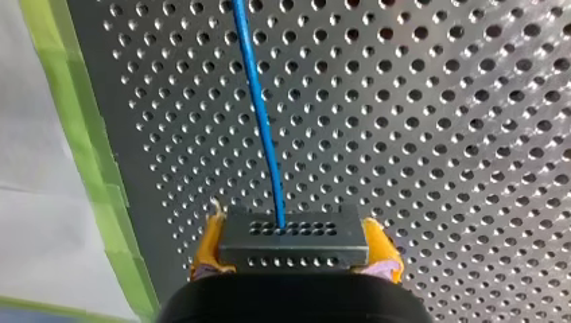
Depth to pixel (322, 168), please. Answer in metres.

0.32 m

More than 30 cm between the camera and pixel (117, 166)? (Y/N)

Y

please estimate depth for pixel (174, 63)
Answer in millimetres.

291 mm

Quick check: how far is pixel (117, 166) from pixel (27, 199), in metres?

0.14 m

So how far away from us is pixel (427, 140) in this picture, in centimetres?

28 cm

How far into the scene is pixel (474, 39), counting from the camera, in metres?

0.24 m

